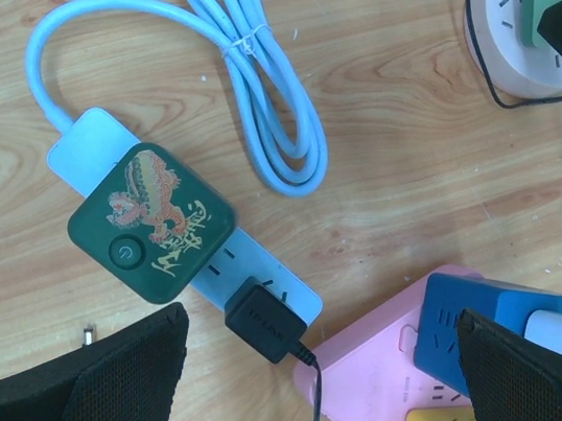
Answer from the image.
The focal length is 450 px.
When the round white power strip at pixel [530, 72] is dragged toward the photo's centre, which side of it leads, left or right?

left

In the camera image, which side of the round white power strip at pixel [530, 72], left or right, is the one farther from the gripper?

right

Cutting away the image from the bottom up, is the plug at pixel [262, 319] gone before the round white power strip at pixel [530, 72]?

yes

